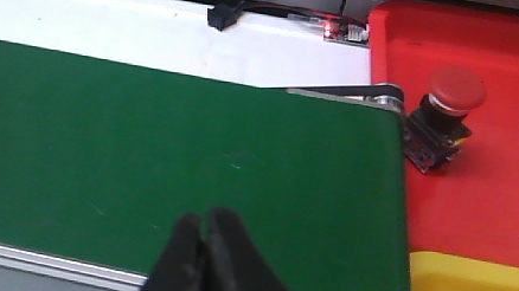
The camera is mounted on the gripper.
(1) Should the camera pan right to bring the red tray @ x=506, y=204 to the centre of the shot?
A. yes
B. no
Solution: A
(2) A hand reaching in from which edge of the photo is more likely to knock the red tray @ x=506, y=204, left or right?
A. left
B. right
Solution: B
